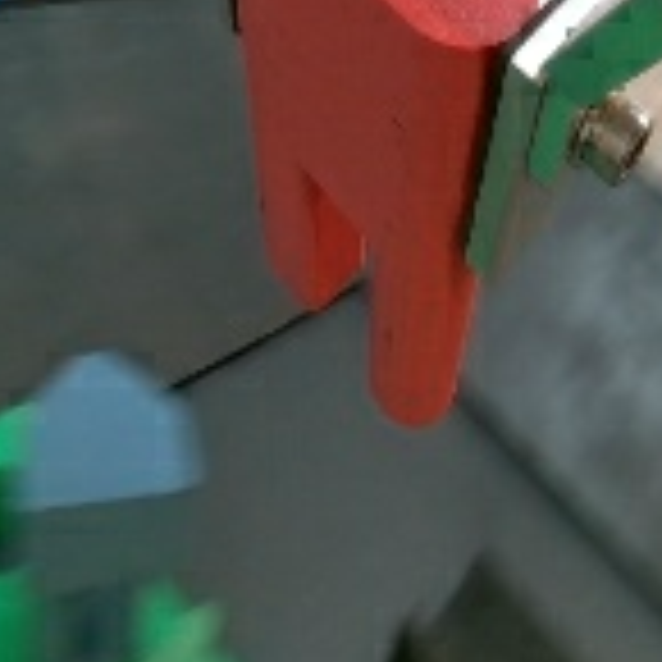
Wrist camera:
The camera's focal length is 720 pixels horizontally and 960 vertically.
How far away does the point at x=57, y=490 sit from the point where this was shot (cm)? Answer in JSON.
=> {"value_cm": 25.9}
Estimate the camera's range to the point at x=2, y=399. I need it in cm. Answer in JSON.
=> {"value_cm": 42.7}
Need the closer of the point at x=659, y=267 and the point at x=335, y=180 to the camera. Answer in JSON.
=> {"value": "point at x=335, y=180"}
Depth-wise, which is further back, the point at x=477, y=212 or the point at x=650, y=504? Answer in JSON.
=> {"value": "point at x=650, y=504"}
